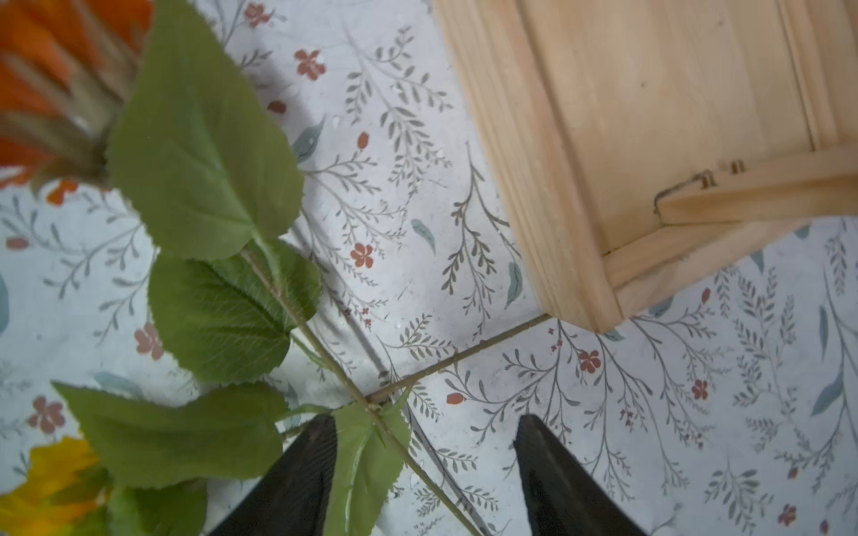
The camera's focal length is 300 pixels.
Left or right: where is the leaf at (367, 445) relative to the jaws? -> Left.
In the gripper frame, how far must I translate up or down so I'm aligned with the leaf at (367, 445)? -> Down 85mm.
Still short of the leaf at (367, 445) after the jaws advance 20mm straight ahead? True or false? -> True.
